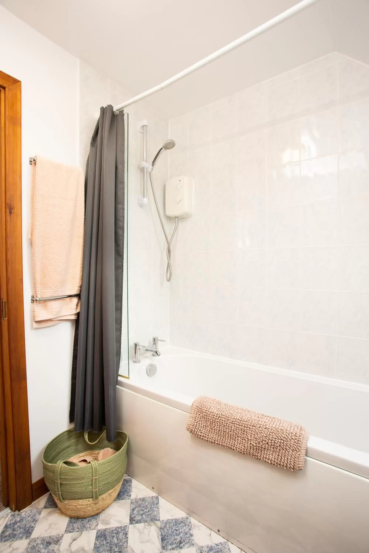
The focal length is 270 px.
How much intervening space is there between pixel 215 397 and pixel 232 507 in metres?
0.77

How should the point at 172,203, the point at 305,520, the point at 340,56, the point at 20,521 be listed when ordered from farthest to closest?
the point at 172,203, the point at 340,56, the point at 20,521, the point at 305,520

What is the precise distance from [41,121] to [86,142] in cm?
28

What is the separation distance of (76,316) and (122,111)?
4.08 feet

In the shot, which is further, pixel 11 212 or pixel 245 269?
pixel 245 269

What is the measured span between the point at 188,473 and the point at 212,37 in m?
2.26

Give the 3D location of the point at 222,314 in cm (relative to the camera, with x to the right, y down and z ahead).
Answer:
(29, 28, 204)

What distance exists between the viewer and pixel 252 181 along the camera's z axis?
1.88 meters

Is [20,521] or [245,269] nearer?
[20,521]

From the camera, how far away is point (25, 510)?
1.38 meters

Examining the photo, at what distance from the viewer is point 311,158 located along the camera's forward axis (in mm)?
1659

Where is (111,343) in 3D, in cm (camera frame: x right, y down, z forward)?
(-40, 37, 150)

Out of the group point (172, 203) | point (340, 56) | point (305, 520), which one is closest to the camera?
point (305, 520)

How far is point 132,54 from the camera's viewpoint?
1599 millimetres

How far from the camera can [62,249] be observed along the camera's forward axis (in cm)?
152

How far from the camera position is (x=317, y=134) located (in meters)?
1.63

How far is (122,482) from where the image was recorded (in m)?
1.58

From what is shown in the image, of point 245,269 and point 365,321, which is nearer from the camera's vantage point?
point 365,321

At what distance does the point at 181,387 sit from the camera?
205 centimetres

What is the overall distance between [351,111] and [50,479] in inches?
98.3

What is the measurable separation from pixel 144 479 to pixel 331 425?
110cm

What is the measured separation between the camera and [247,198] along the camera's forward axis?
1.91 metres

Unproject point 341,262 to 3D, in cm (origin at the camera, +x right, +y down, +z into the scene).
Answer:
(92, -8, 158)
